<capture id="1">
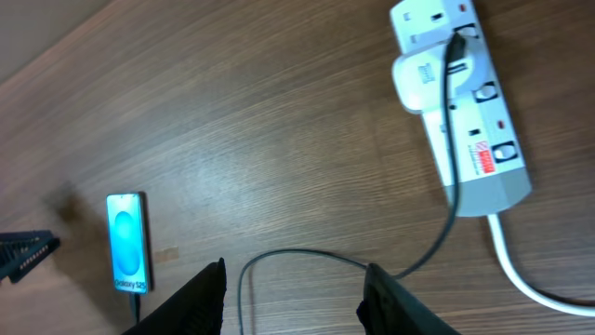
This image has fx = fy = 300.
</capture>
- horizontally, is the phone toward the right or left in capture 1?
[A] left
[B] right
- A
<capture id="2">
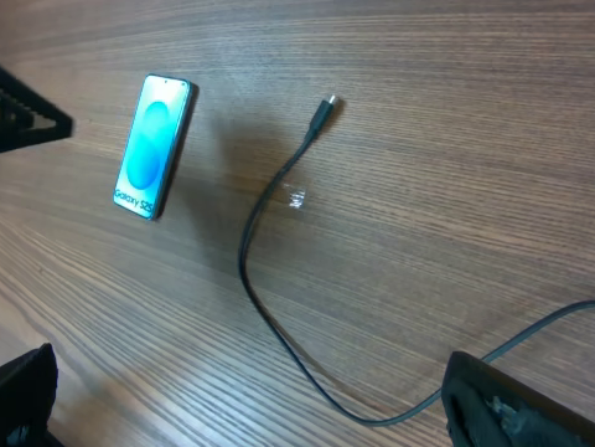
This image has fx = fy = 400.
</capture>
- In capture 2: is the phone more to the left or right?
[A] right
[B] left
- B
